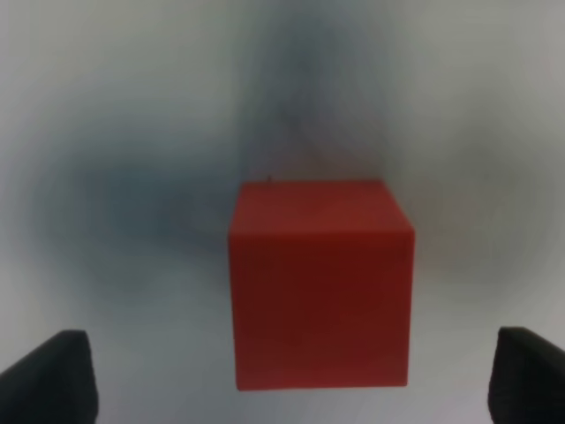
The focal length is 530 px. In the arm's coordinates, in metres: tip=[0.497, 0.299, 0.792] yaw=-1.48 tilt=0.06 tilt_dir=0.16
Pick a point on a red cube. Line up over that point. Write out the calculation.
Red cube: at (319, 283)
Spot straight below the gripper: (300, 309)
Error right in the picture ≈ 0.005 m
Error up in the picture ≈ 0.008 m
Picture right, in the arm's axes = (cos(yaw), sin(yaw)) = (cos(-1.48), sin(-1.48)) = (0.091, -0.996)
Picture up, in the arm's axes = (-sin(yaw), cos(yaw)) = (0.996, 0.091)
Move = error right · picture right + error up · picture up = 0.005 · (0.091, -0.996) + 0.008 · (0.996, 0.091) = (0.008, -0.004) m
Goal = tip + move = (0.497, 0.299) + (0.008, -0.004) = (0.505, 0.295) m
Length of the move = √(0.008² + (-0.004)²) = 0.009 m
Lined up to begin with (within 0.02 m)? 0.009 < 0.02, so yes
